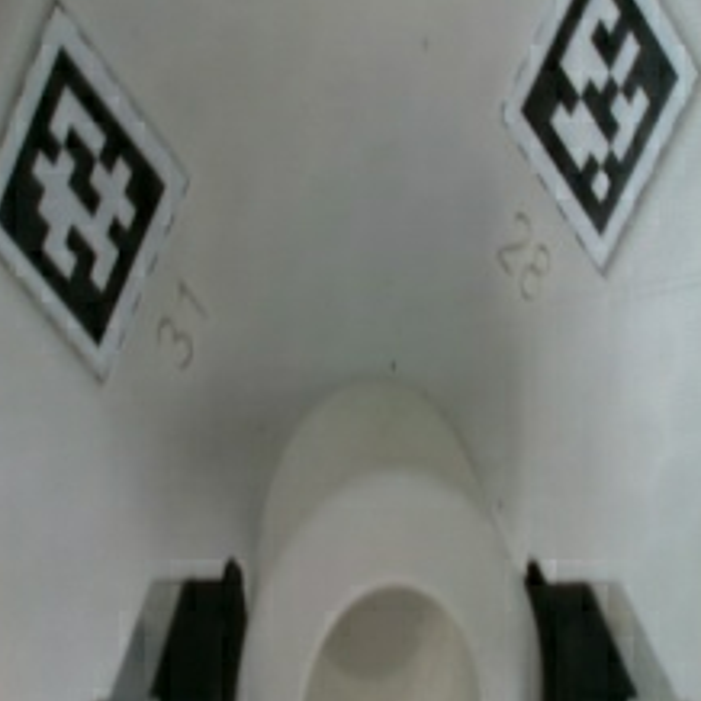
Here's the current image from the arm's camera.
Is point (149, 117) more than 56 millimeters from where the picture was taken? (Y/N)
Y.
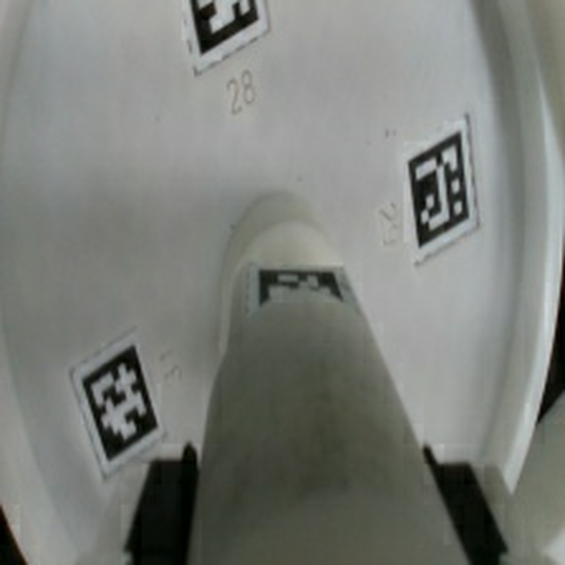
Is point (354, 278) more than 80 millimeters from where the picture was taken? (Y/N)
Y.
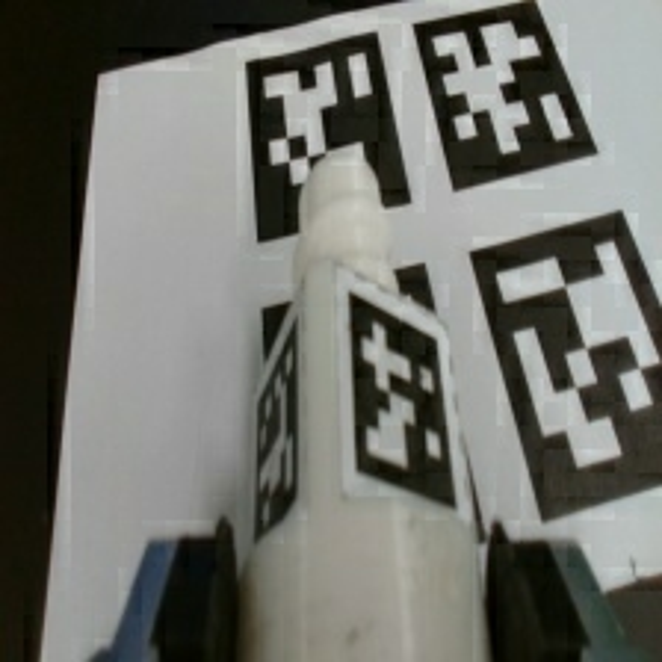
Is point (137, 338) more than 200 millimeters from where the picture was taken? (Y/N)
N.
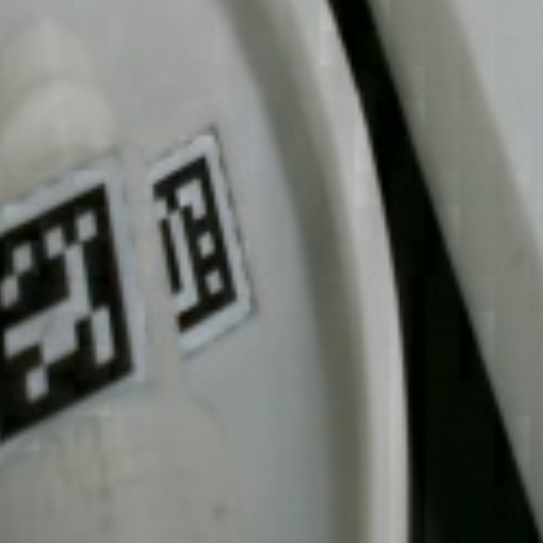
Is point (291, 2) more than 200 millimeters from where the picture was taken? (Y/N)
N.
